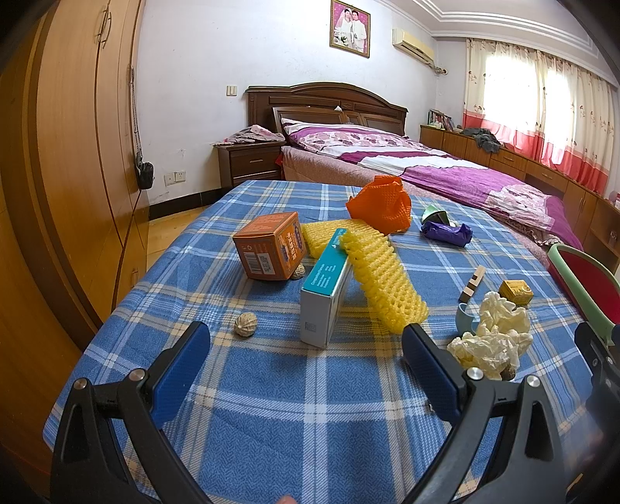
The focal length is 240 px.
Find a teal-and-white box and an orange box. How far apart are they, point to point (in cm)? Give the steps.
Teal-and-white box: at (324, 289), depth ≈ 13.4 cm
Orange box: at (270, 245), depth ≈ 18.7 cm
Gap across the image ≈ 4.7 cm
Depth gap = 18.7 - 13.4 = 5.3 cm
Distance = sqrt(gap across the image^2 + depth gap^2) = sqrt(4.7^2 + 5.3^2) = 7.1 cm
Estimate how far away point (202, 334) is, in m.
0.100
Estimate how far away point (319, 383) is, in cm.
13.3
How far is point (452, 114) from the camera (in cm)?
266.8
